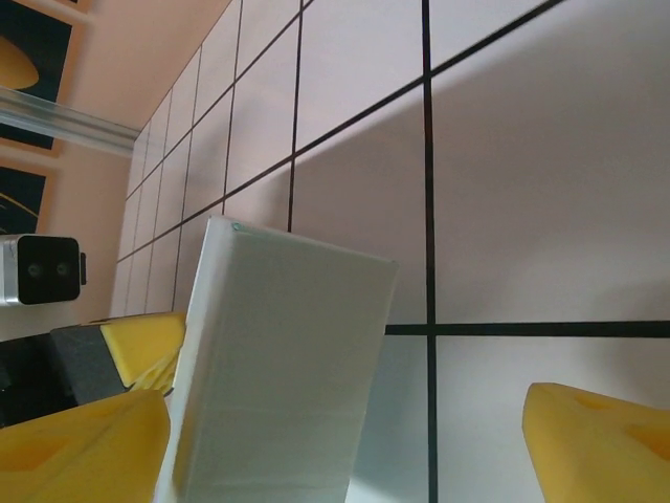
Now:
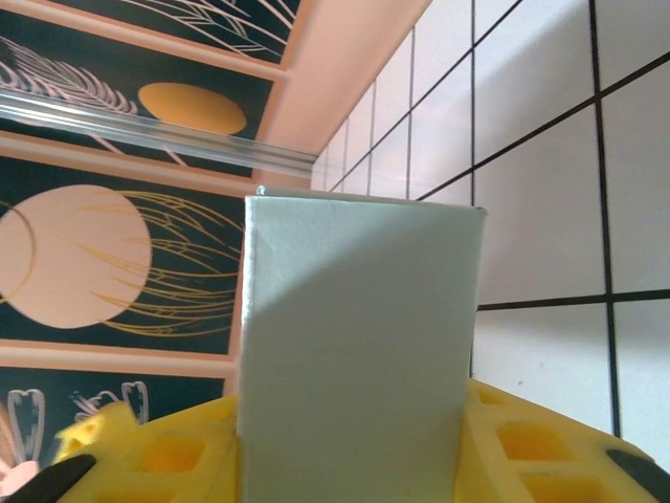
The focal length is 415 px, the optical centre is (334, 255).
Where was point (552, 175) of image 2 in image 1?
[374, 171]
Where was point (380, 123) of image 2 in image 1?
[203, 96]
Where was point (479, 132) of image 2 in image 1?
[301, 114]
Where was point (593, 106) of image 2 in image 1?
[420, 90]
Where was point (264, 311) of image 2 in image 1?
moved
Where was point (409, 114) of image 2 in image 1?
[233, 87]
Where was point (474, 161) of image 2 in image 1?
[295, 148]
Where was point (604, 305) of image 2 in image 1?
[426, 337]
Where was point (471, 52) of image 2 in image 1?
[299, 16]
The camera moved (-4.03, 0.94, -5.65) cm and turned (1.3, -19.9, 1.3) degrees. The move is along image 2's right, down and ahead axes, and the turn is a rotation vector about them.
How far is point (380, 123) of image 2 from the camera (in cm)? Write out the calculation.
Same point in image 1: (203, 96)
Lens distortion: small
With the camera's turn undone = (203, 96) rotated by (-1.3, 19.9, -1.3) degrees = (348, 115)
Disparity in x = 348 - 380 = -32 px
Pixels from centre = 348 - 334 = 14 px
Depth = (focal length * move right - pixels from centre * move ahead) / disparity = (415 * (-4.03) - 14 * (-5.65)) / (-32) = (-1672.45 - (-79.1)) / (-32) = -1593.35 / (-32) = 49.8 cm
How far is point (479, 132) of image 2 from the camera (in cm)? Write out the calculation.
Same point in image 1: (301, 114)
Lens distortion: small
With the camera's turn undone = (301, 114) rotated by (-1.3, 19.9, -1.3) degrees = (444, 119)
Disparity in x = 444 - 479 = -35 px
Pixels from centre = 444 - 334 = 110 px
Depth = (focal length * move right - pixels from centre * move ahead) / disparity = (415 * (-4.03) - 110 * (-5.65)) / (-35) = (-1672.45 - (-621.5)) / (-35) = -1050.95 / (-35) = 30.0 cm
